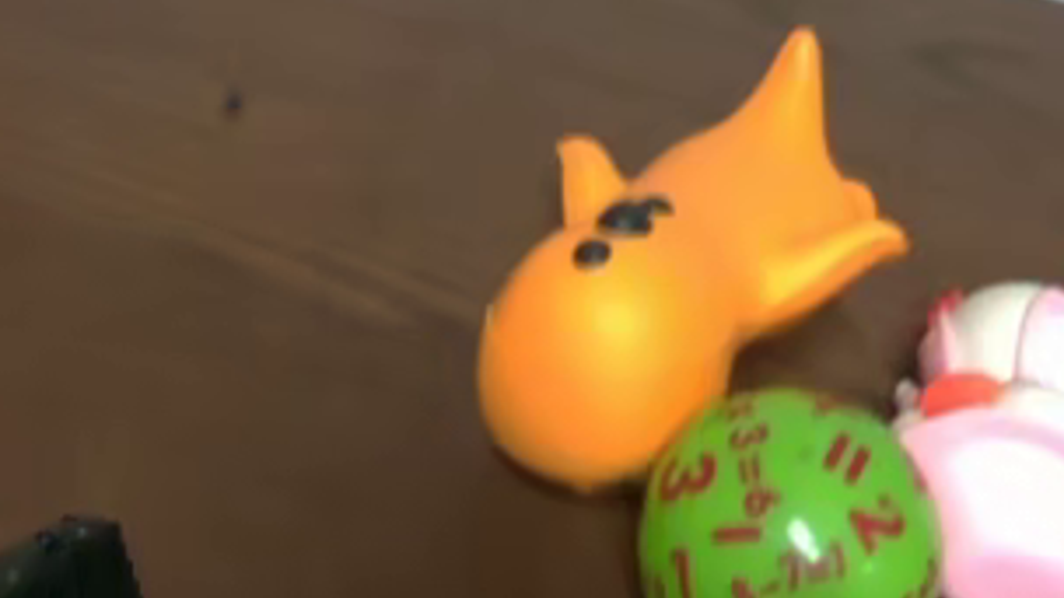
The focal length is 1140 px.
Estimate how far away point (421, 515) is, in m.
0.275
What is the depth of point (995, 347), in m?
0.299
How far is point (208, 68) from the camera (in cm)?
39.8
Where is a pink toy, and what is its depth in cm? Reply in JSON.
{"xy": [1048, 512], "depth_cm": 25.5}
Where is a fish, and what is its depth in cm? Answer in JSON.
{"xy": [705, 246], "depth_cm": 27.2}
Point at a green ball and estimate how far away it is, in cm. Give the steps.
Location: (792, 550)
Endpoints: (642, 547), (936, 547)
Size in the image = 936 - 642 = 294 px
Physical size ≈ 6.0 cm
Depth = focal length * physical size / size in the image = 1140 * 6.0 / 294 = 23.3 cm
